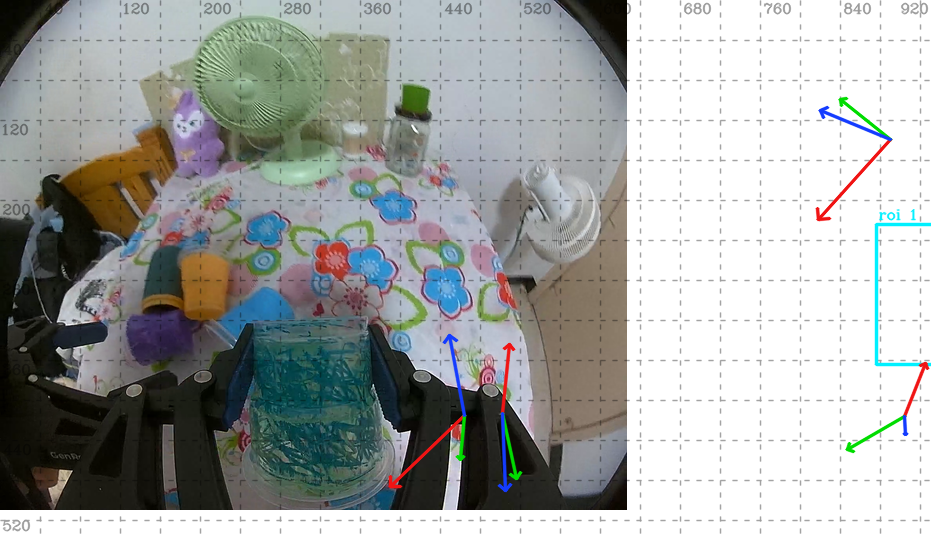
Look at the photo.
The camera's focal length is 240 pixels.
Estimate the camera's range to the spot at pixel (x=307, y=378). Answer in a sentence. The estimated depth of the spot at pixel (x=307, y=378) from the camera is 84 mm.
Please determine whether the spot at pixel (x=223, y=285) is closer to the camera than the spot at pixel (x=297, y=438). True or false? False
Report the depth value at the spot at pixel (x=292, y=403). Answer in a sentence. From the lens, the spot at pixel (x=292, y=403) is about 81 mm away.
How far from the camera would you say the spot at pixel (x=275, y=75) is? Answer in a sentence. From the viewpoint of this photo, the spot at pixel (x=275, y=75) is 243 mm away.
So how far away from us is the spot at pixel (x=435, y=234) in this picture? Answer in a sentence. From where the picture was taken, the spot at pixel (x=435, y=234) is about 354 mm away.
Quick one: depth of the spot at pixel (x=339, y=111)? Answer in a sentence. The z-distance from the camera to the spot at pixel (x=339, y=111) is 471 mm.
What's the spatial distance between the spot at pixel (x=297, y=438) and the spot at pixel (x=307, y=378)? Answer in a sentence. Measured in 3D, the distance from the spot at pixel (x=297, y=438) to the spot at pixel (x=307, y=378) is 25 mm.
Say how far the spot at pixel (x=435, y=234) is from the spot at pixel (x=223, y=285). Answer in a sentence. A string stretched from the spot at pixel (x=435, y=234) to the spot at pixel (x=223, y=285) would measure 327 mm.
